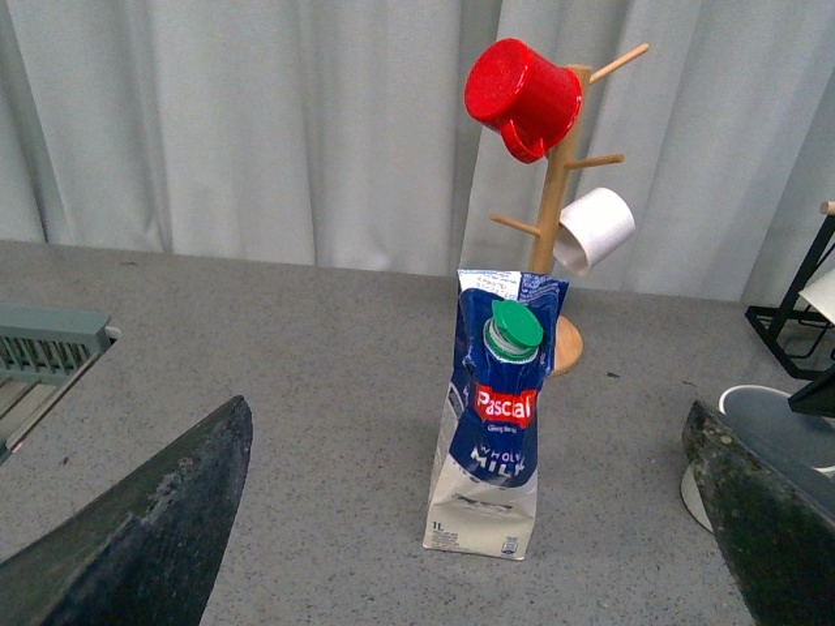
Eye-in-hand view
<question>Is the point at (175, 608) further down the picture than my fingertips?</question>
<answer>Yes.</answer>
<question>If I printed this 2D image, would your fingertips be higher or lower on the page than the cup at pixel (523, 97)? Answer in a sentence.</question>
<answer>In the 2D image, the fingertips appear lower than the cup at pixel (523, 97).</answer>
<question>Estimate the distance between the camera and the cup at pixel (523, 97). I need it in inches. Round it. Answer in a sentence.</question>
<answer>I'd estimate 15 inches.</answer>
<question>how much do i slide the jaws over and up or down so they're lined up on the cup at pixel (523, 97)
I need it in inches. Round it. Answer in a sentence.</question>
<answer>You'd go 3 inches right and 1 inch up.</answer>
